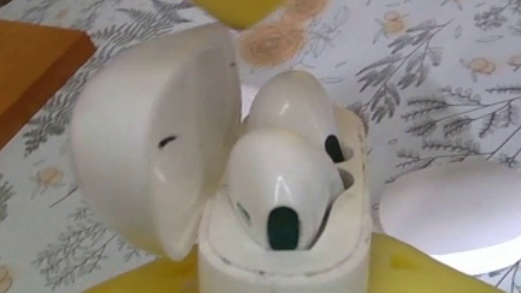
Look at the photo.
* **measured depth of the white earbud at [283, 181]:** 0.065 m
* **the white earbud at [283, 181] measured width:** 0.014 m
* **3D distance between the lid at [157, 116] and the white earbud at [283, 181]:** 0.016 m
